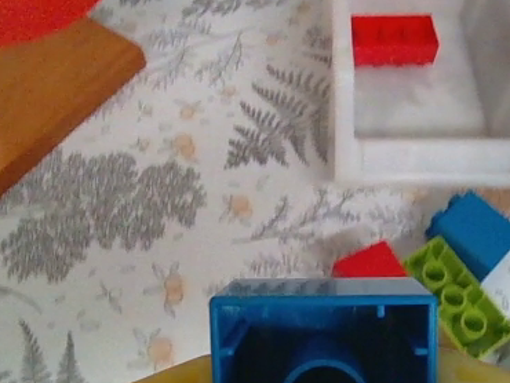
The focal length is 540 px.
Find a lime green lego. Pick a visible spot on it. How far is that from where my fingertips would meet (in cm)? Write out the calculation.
Where the fingertips would meet: at (326, 380), depth ≈ 9.4 cm
Lime green lego: at (474, 324), depth ≈ 28.0 cm
Forward = object depth - fingertip depth = 28.0 - 9.4 = 18.6 cm
Right of the fingertips ≈ 8.1 cm
Down from the fingertips ≈ 3.9 cm
Total distance = √(forward² + right² + down²) = √(18.6² + 8.1² + 3.9²) = 20.7 cm
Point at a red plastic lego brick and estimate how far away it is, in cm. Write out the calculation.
Pixel: (383, 39)
Opposite edges: (394, 15), (394, 65)
Size in pixels = 65 - 15 = 50 px
Actual size ≈ 3.5 cm
Distance from the camera = focal length · actual size / size in pixels = 540 · 3.5 / 50 = 37.8 cm
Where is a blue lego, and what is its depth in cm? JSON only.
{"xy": [325, 363], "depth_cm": 7.6}
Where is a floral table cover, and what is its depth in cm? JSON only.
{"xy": [190, 186], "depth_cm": 33.4}
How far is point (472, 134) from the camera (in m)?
0.36
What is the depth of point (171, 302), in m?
0.30
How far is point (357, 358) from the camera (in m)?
0.09
